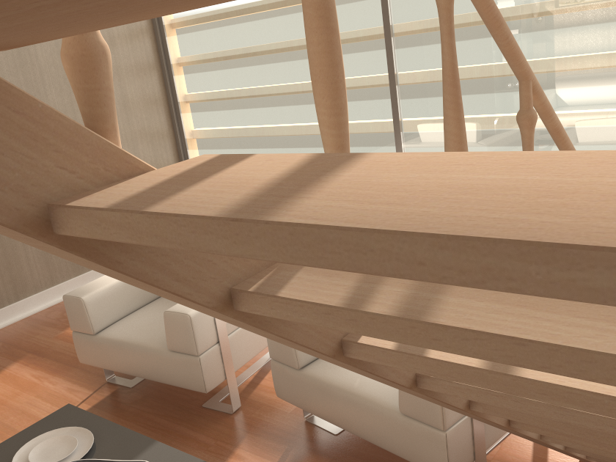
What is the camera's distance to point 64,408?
2.69m

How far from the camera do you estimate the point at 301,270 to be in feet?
2.73

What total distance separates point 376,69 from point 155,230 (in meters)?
4.00

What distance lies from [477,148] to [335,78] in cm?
325

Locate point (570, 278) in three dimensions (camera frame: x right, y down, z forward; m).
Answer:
(0.13, 0.02, 0.32)

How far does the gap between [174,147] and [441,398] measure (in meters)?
4.74

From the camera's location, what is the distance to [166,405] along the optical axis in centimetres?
320

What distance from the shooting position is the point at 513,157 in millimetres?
513

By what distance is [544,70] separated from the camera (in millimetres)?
3675

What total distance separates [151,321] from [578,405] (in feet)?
8.73

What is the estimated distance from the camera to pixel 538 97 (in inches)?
67.3

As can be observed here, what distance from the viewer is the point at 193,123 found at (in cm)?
553

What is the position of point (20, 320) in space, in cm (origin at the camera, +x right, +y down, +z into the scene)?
(-206, 64, 458)

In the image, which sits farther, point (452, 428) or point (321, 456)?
point (321, 456)

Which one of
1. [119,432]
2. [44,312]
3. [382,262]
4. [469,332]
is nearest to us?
[382,262]

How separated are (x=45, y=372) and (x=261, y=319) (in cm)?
330

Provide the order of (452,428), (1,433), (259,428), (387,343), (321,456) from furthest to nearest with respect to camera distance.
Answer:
(1,433), (259,428), (321,456), (452,428), (387,343)

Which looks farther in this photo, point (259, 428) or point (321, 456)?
point (259, 428)

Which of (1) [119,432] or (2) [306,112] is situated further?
(2) [306,112]

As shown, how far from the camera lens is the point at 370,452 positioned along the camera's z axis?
2640 mm

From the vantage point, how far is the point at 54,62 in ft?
15.5

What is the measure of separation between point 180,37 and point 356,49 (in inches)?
66.7

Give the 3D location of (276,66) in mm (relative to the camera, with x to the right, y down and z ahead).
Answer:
(-232, -1218, 4804)
